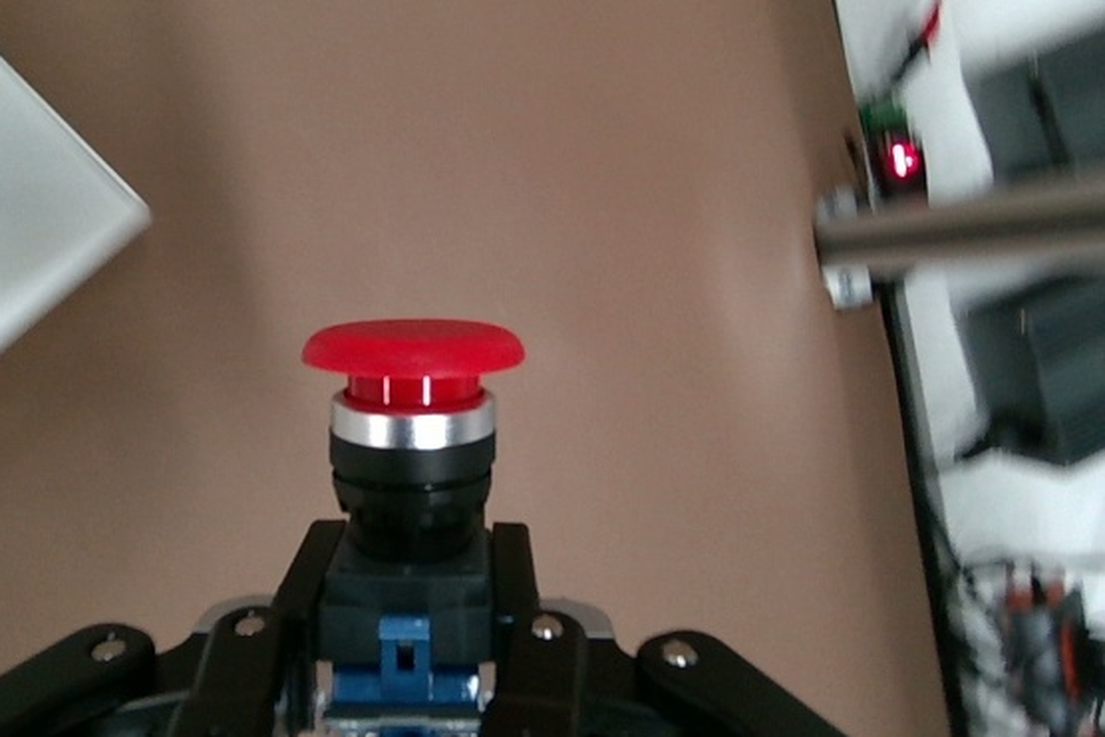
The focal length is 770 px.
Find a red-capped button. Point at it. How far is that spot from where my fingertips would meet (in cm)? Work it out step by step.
Where the fingertips would meet: pixel (423, 571), depth: about 16.4 cm
Red-capped button: pixel (422, 366), depth: about 12.4 cm
Ahead = object depth - fingertip depth = 12.4 - 16.4 = -4.0 cm
Right of the fingertips: about 0.3 cm
Down from the fingertips: about -4.8 cm
Straight-line distance = sqrt(ahead^2 + right^2 + down^2) = sqrt((-4.0)^2 + 0.3^2 + (-4.8)^2) = 6.3 cm
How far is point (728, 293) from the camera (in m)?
0.519
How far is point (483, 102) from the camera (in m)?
0.483
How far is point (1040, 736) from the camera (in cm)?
55.7
